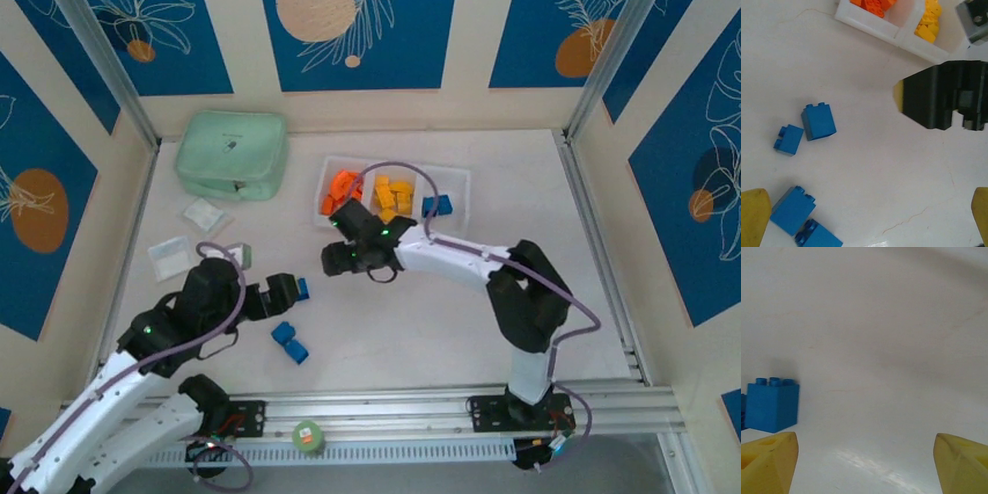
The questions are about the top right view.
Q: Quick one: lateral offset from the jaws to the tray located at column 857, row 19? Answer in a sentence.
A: For the fingers to line up with the tray located at column 857, row 19, the hand should shift 0.02 m left.
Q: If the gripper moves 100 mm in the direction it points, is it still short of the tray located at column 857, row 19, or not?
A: yes
